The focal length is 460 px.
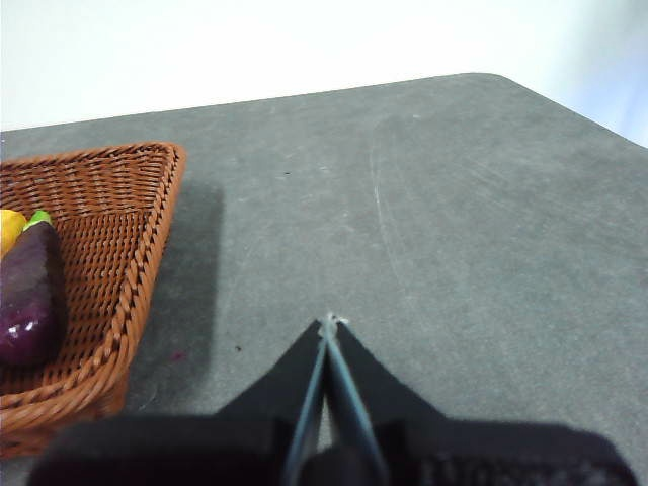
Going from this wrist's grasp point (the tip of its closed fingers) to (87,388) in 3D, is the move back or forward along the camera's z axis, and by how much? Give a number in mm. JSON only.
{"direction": "forward", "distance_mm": 56}

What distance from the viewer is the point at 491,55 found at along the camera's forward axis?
0.763 metres

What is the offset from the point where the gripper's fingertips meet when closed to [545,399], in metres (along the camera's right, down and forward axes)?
(0.115, 0.059, 0.113)

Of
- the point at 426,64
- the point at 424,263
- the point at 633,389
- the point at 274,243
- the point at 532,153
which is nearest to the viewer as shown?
the point at 633,389

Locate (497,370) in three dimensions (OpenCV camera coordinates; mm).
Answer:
(96, 74, 265)

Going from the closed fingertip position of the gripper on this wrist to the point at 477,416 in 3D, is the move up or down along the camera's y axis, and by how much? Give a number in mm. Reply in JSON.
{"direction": "down", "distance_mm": 66}

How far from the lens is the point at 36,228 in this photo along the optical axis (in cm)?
33.7

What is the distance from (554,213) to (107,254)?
1.220 feet

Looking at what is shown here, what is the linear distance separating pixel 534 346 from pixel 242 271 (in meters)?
0.212

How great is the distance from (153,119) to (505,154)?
1.611ft

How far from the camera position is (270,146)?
561 millimetres

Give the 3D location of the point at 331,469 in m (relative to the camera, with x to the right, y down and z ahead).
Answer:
(0.000, 0.035, 0.070)

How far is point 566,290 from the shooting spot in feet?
1.034

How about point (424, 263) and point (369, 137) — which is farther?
point (369, 137)

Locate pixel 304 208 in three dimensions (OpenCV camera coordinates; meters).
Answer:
(-0.026, -0.032, 0.432)

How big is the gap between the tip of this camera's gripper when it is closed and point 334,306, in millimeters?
185

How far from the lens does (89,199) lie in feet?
1.337

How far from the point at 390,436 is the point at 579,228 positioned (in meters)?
0.368

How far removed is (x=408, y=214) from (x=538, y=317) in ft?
0.495

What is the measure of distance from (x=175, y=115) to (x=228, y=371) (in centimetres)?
51.6

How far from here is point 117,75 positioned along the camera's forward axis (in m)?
0.666

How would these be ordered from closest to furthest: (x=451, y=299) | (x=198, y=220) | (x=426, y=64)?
(x=451, y=299), (x=198, y=220), (x=426, y=64)

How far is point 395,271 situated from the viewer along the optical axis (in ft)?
1.132

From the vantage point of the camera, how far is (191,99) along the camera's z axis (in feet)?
2.312

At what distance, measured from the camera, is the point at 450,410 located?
0.246 meters

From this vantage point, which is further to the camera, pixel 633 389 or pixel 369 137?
pixel 369 137
